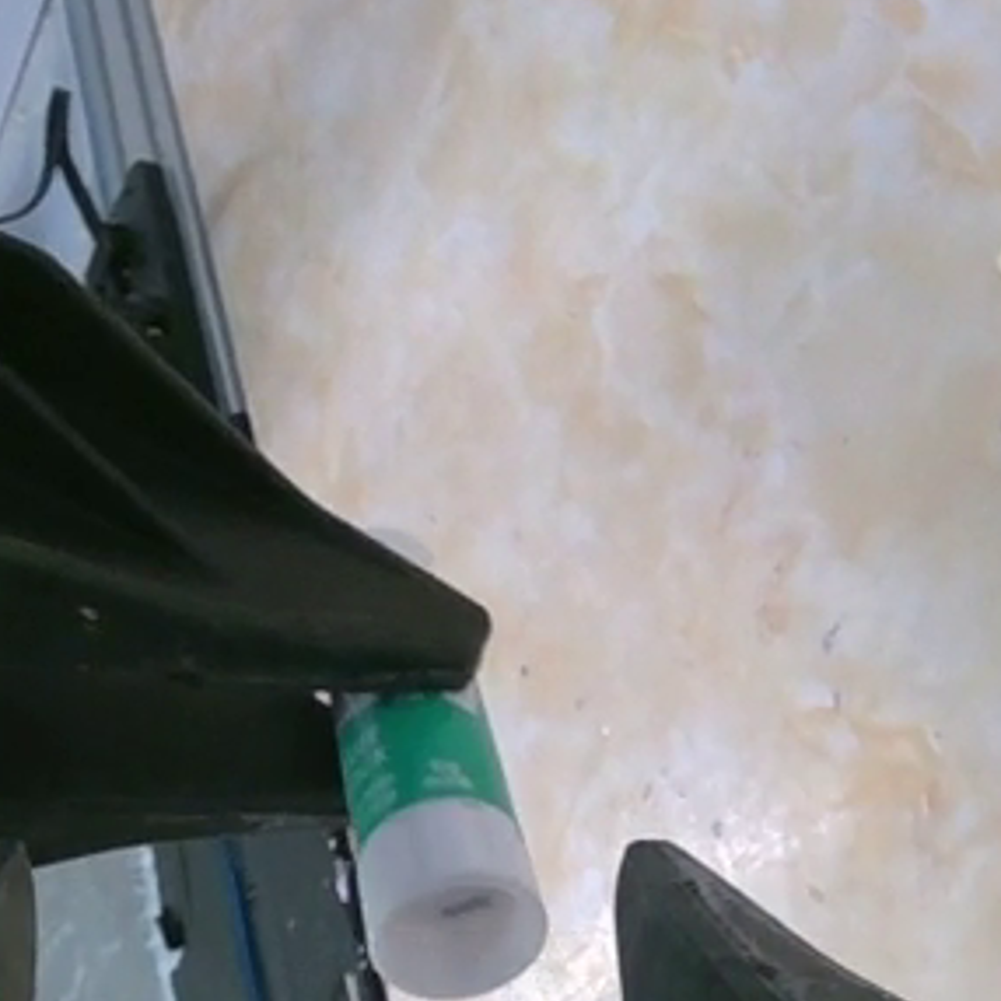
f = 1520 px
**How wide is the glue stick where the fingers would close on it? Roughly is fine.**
For the glue stick, the width is 19 mm.

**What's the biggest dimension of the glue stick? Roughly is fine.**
Judging from the image, the glue stick is about 37 mm long.

